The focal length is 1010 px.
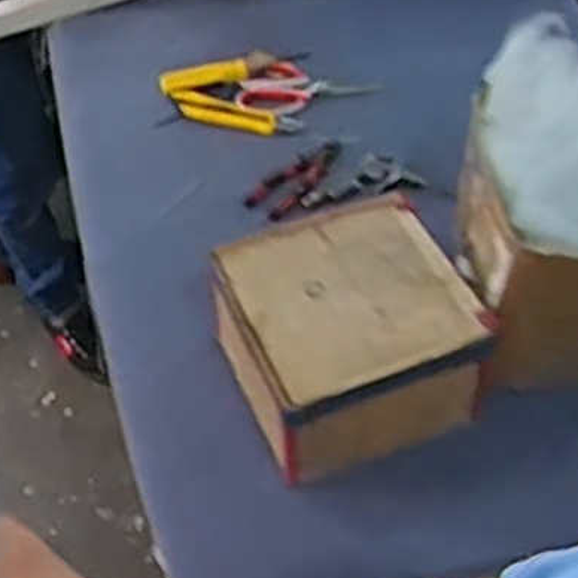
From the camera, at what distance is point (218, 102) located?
1318 millimetres

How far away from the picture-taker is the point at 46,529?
5.678ft

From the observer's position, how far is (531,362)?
937mm

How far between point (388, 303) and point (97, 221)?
44.3 centimetres

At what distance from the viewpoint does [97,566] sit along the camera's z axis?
1.710 m

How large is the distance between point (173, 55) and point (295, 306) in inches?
26.67

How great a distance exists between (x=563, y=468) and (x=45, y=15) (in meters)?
0.924

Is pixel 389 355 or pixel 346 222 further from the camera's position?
pixel 346 222

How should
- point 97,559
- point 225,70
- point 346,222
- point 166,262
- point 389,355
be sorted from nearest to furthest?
point 389,355 → point 346,222 → point 166,262 → point 225,70 → point 97,559

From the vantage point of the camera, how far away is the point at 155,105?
133.6 cm

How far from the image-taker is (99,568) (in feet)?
5.609

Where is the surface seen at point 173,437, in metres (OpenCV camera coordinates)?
(-0.112, 0.144, 0.970)

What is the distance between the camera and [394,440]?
93.9cm

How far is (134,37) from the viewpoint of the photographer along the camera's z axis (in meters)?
1.458

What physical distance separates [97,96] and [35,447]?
0.710m

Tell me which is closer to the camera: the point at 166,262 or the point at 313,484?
the point at 313,484

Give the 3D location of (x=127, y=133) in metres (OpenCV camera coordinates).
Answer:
(-0.200, -0.192, 1.284)

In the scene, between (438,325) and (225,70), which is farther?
(225,70)

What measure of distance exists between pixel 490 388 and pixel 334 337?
16.8cm

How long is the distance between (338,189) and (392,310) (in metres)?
0.316

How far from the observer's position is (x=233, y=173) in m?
1.237

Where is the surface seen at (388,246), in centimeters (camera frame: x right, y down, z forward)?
(9.4, -4.0, 95.7)

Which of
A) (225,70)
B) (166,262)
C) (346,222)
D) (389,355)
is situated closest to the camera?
(389,355)
